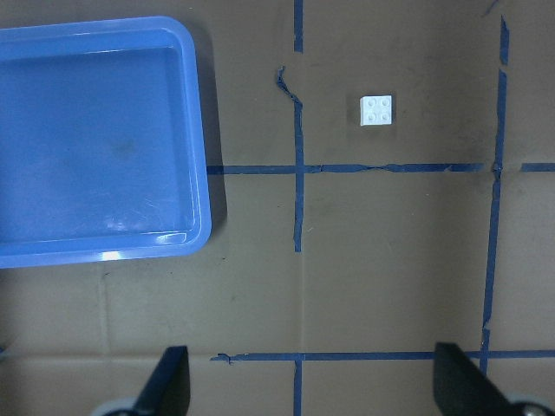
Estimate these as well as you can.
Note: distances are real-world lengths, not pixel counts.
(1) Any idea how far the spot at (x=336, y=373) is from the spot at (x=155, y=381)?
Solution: distance from the spot at (x=336, y=373) to the spot at (x=155, y=381) is roughly 44.5 cm
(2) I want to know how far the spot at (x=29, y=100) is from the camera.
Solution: The range from the camera to the spot at (x=29, y=100) is 47.4 cm.
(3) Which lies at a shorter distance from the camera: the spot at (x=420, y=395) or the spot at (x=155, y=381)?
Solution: Depth-wise, of the spot at (x=420, y=395) and the spot at (x=155, y=381), the nearer is the spot at (x=155, y=381).
